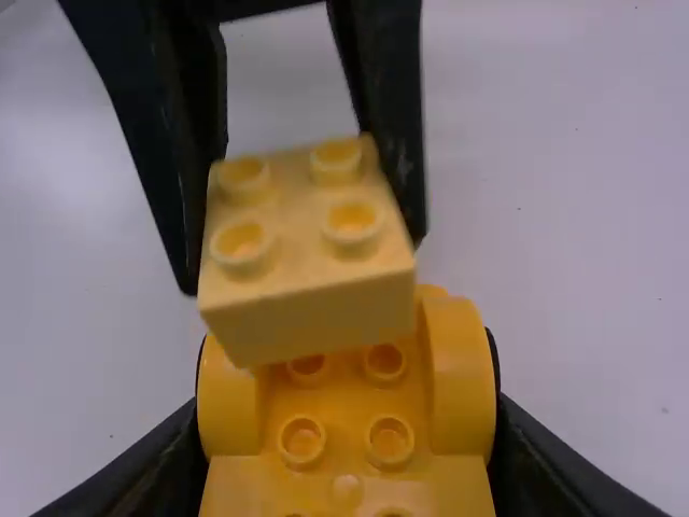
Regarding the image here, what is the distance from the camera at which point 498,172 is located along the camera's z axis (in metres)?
0.16

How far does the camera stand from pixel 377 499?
0.07 meters

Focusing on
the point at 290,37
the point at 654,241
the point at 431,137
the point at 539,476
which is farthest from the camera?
the point at 290,37

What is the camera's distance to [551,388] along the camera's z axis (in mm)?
105

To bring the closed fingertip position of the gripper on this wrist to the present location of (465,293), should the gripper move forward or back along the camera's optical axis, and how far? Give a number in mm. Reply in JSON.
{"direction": "forward", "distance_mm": 30}

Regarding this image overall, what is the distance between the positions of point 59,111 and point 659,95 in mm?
288

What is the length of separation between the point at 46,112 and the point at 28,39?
0.359ft

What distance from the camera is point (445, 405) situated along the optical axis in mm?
75

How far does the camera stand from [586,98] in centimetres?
19.4

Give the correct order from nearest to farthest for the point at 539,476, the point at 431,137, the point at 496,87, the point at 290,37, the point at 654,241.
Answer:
the point at 539,476
the point at 654,241
the point at 431,137
the point at 496,87
the point at 290,37

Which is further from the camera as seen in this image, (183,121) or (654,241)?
(654,241)

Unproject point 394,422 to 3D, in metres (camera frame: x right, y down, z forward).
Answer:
(0.009, 0.029, 0.077)

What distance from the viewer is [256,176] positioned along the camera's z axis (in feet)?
0.24

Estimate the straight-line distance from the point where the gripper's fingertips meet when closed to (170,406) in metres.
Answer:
0.05

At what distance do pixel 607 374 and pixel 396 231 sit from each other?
8.0cm

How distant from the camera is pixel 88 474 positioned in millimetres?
95

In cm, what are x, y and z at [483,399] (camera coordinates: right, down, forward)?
(2.5, 2.4, 7.5)

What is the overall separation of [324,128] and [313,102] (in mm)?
24

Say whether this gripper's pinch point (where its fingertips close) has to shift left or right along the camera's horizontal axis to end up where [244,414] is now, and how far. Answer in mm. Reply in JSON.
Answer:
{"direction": "left", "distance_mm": 19}

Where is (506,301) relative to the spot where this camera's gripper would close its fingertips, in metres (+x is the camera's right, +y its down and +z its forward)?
(0.046, -0.024, 0.028)

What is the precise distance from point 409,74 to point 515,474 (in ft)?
0.21

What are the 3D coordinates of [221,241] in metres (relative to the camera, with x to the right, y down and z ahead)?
(-0.019, -0.003, 0.064)

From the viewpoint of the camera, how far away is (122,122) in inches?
2.44

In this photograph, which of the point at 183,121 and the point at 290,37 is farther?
the point at 290,37

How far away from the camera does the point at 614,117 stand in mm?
183

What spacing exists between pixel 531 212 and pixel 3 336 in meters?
0.17
